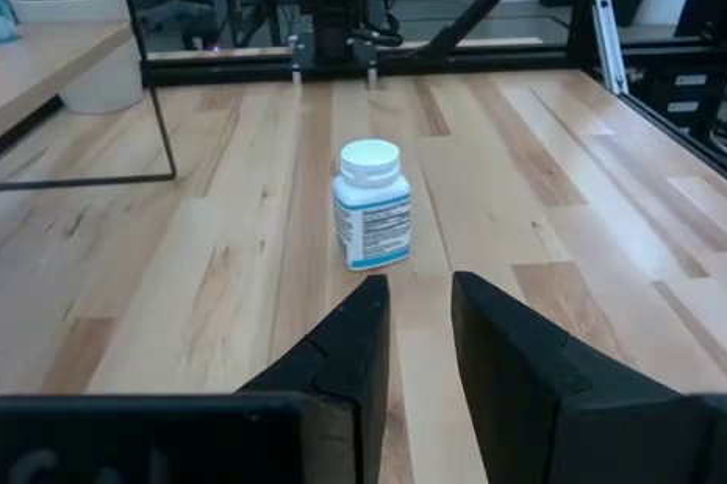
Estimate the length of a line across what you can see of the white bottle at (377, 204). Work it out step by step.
True span ≈ 5.1 cm
Endpoints: (335, 204), (410, 204)
Span in the image = 410 - 335 = 75 px
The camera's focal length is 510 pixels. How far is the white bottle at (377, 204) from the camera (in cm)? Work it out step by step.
Distance from the camera = focal length * true span / span in the image = 510 * 5.1 / 75 = 34.7 cm
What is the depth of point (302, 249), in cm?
38.9
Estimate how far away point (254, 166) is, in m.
0.51
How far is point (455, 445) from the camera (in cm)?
24.9
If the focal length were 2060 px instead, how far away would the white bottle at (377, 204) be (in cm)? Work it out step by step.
Distance from the camera = focal length * true span / span in the image = 2060 * 5.1 / 75 = 140.1 cm
